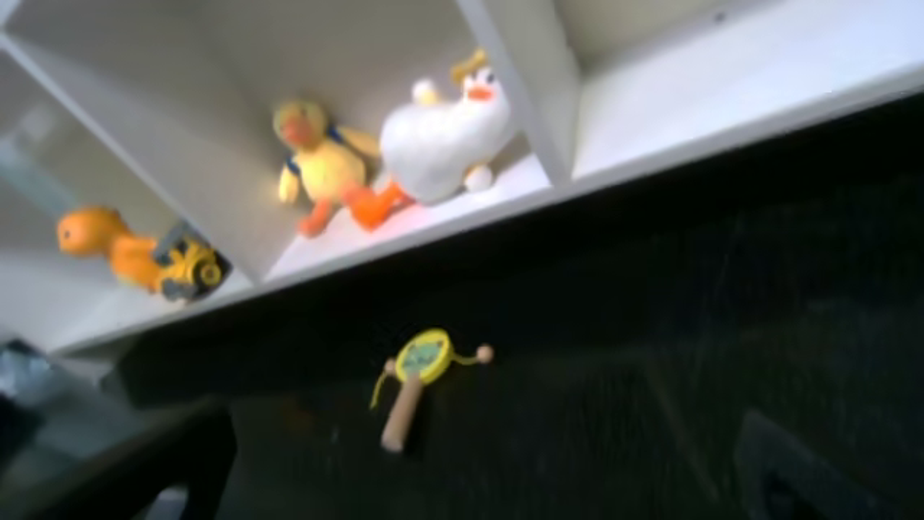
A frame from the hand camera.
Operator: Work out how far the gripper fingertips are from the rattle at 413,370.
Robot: 27.1 cm
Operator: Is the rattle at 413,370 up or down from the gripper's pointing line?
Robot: down
